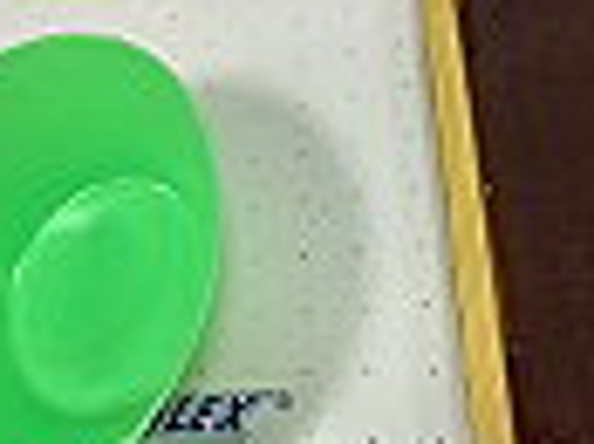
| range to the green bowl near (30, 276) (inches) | 12.3 |
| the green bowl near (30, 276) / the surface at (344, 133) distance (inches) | 7.0 |
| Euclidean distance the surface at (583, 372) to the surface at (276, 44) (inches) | 30.9 |
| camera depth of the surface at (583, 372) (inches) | 35.4 |
